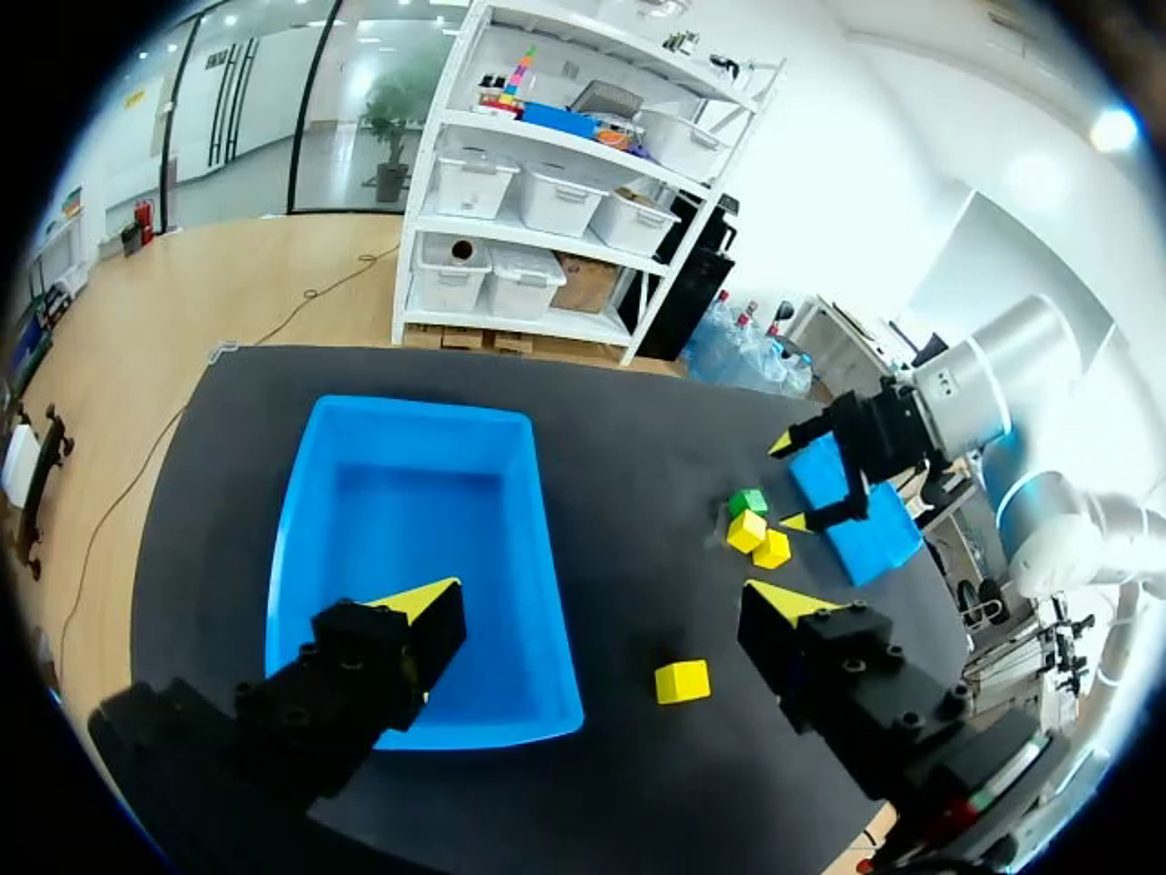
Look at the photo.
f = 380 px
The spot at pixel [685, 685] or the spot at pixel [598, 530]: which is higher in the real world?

spot at pixel [685, 685]

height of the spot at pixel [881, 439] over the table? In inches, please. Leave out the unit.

7.2

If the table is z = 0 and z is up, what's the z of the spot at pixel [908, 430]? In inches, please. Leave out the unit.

8.2

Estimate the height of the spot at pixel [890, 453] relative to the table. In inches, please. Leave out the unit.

7.2

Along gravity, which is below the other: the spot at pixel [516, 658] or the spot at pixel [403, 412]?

spot at pixel [516, 658]

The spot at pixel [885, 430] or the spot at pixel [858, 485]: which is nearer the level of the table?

spot at pixel [858, 485]

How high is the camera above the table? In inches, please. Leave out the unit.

10.8

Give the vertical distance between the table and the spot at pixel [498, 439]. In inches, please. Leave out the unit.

1.8

